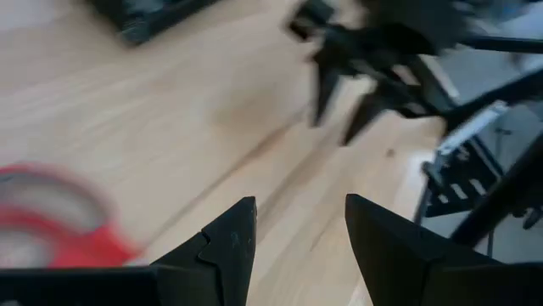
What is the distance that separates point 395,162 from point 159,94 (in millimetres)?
353

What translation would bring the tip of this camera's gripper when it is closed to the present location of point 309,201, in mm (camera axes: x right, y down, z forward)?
(29, 31, 192)

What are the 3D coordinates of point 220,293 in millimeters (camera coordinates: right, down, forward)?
(-12, 31, 61)

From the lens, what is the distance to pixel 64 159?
0.627 ft

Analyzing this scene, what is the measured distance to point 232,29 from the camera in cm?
33.7

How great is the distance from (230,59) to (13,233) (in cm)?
24.4

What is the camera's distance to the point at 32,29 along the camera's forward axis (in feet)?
0.69

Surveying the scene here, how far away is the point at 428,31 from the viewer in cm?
21.4

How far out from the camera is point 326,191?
0.32 metres

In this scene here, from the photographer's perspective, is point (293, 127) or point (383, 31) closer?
point (383, 31)

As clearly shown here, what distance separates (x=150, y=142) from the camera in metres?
0.23

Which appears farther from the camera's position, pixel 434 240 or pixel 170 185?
pixel 170 185

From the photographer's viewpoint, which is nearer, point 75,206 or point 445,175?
point 75,206

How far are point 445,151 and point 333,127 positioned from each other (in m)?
0.30

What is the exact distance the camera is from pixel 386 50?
0.26 meters

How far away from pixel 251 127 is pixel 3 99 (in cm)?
19.5

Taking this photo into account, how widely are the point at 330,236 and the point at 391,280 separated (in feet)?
0.78

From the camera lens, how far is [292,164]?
12.14 inches

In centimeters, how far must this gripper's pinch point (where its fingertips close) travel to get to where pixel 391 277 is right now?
4.5

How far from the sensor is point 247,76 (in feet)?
1.05

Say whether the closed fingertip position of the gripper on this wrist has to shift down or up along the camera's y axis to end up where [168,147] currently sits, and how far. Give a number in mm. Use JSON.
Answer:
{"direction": "up", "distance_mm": 26}

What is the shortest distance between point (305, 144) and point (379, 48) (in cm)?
13.0

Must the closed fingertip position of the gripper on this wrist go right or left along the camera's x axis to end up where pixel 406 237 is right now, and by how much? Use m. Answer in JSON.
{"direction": "right", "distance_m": 0.023}

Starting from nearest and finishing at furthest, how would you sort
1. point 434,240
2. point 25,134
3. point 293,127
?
point 434,240, point 25,134, point 293,127

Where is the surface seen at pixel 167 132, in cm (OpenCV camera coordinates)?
(-9.3, -2.1, 24.1)

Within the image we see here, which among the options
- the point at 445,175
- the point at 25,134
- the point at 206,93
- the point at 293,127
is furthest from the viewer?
the point at 445,175

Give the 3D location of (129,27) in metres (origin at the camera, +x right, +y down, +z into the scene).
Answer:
(-0.130, -0.115, 0.245)
